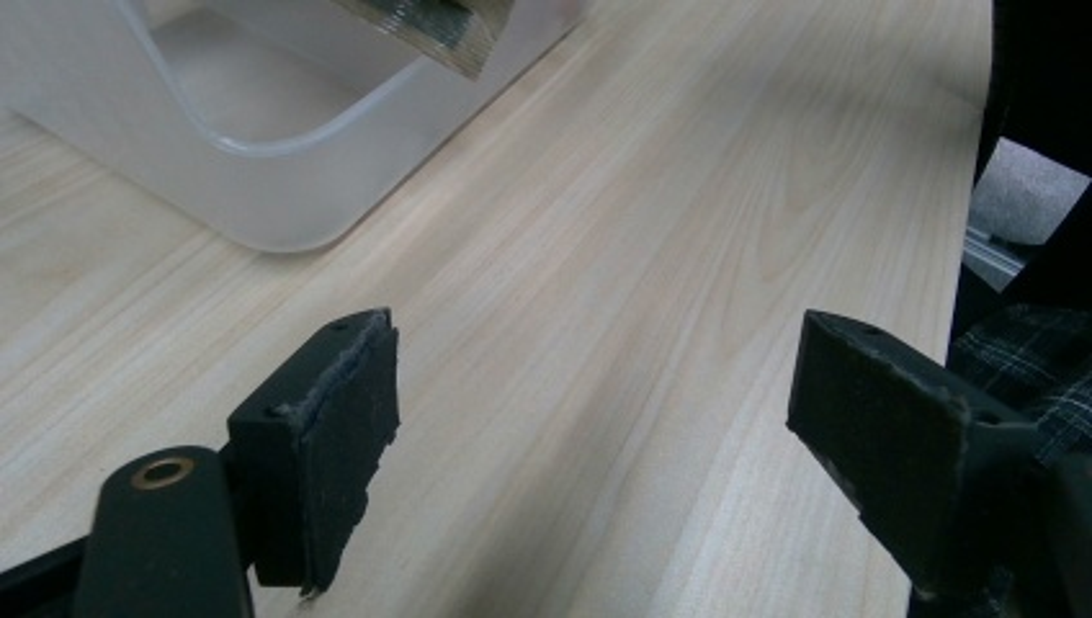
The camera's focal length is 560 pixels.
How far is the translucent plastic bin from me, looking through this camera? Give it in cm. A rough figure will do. 20 cm
